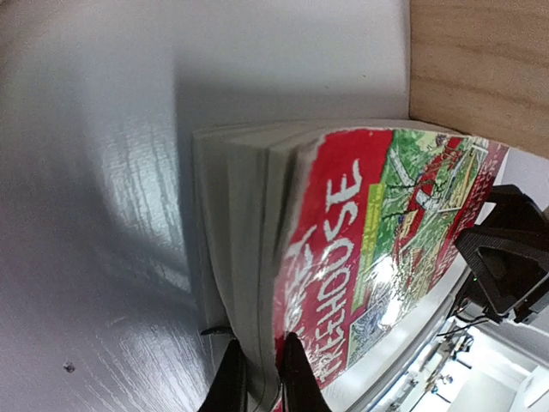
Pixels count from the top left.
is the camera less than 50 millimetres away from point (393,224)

Nope

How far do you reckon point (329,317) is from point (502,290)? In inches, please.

6.1 inches

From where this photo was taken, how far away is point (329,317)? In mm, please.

95 millimetres

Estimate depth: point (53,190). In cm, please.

4.7 centimetres

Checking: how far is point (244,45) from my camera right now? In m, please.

0.062 metres

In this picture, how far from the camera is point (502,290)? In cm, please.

15.1 centimetres

